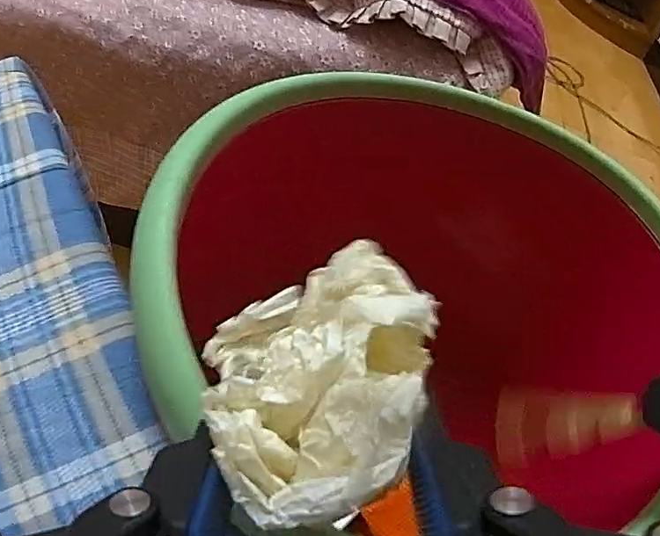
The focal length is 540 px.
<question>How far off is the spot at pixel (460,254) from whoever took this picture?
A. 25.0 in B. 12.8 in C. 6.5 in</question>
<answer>B.</answer>
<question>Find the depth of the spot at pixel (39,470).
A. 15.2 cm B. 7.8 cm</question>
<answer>A.</answer>
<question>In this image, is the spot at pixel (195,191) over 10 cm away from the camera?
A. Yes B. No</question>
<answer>A.</answer>
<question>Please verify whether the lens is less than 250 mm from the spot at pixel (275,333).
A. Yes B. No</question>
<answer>A.</answer>
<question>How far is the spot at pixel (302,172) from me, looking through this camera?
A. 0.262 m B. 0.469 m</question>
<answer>A.</answer>
